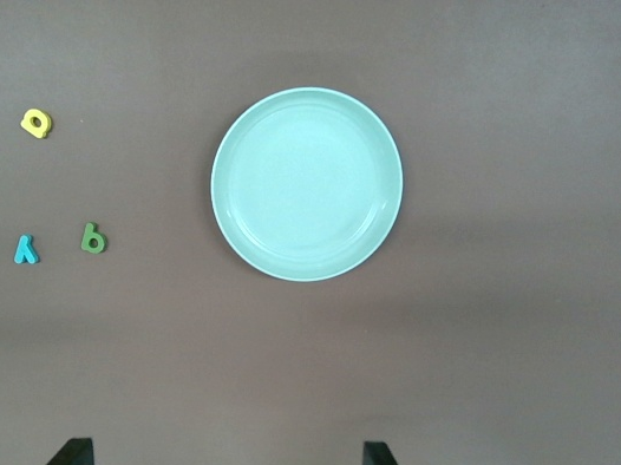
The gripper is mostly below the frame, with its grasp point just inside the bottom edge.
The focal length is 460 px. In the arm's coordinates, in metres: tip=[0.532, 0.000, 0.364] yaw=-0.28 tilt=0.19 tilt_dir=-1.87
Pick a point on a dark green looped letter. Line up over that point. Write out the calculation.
Dark green looped letter: at (95, 238)
Spot straight below the gripper: (250, 242)
Error right in the image ≈ -0.177 m
Error up in the image ≈ 0.003 m
Image right, in the arm's axes = (cos(yaw), sin(yaw)) = (cos(-0.28), sin(-0.28)) = (0.961, -0.276)
Image up, in the arm's axes = (-sin(yaw), cos(yaw)) = (0.276, 0.961)
Move = error right × image right + error up × image up = -0.177 × (0.961, -0.276) + 0.003 × (0.276, 0.961) = (-0.169, 0.052) m
New position = tip + move = (0.532, 0.000) + (-0.169, 0.052) = (0.363, 0.052) m
Distance to move = √((-0.169)² + 0.052²) = 0.177 m
Lined up before the move (within 0.02 m)? 0.177 ≥ 0.02, so no
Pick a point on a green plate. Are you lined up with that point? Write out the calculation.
Green plate: at (306, 183)
Spot straight below the gripper: (250, 242)
Error right in the image ≈ 0.060 m
Error up in the image ≈ 0.063 m
Image right, in the arm's axes = (cos(yaw), sin(yaw)) = (cos(-0.28), sin(-0.28)) = (0.961, -0.276)
Image up, in the arm's axes = (-sin(yaw), cos(yaw)) = (0.276, 0.961)
Move = error right × image right + error up × image up = 0.060 × (0.961, -0.276) + 0.063 × (0.276, 0.961) = (0.075, 0.044) m
New position = tip + move = (0.532, 0.000) + (0.075, 0.044) = (0.607, 0.044) m
Distance to move = √(0.075² + 0.044²) = 0.087 m
Lined up (within 0.02 m)? 0.087 ≥ 0.02, so no
